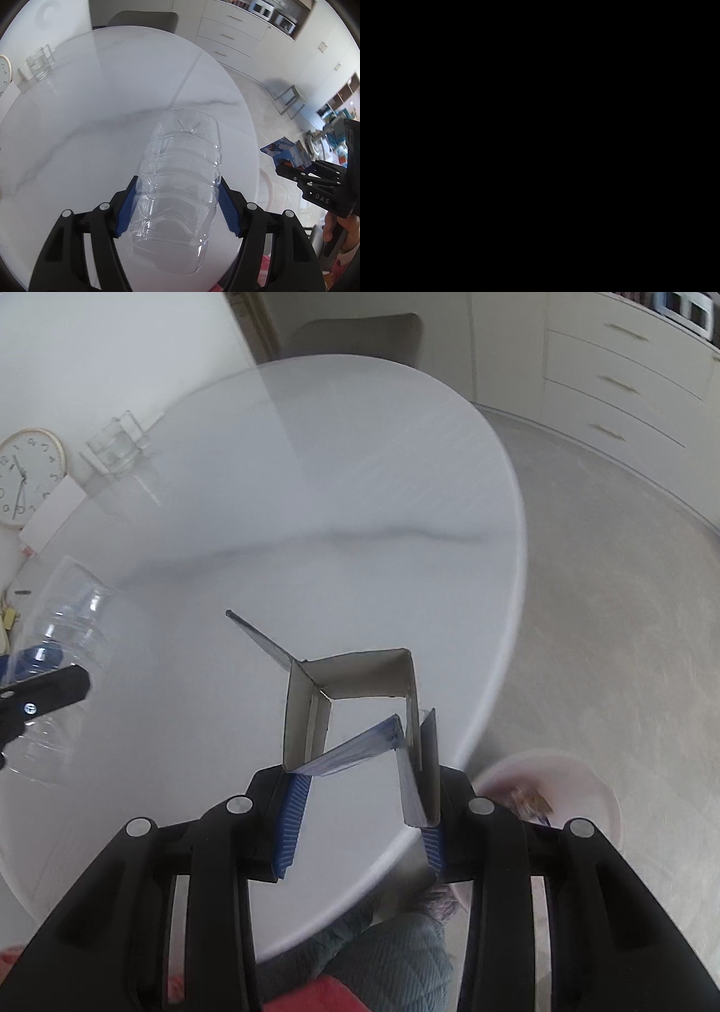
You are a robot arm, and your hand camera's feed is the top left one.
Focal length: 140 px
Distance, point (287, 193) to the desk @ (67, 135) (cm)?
approximately 175.4 cm

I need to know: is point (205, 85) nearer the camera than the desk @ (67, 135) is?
no

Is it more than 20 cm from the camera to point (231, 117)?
yes

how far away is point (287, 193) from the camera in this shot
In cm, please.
approximately 108.8 cm

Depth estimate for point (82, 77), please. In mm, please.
approximately 308 mm

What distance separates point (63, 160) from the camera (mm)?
approximately 215 mm

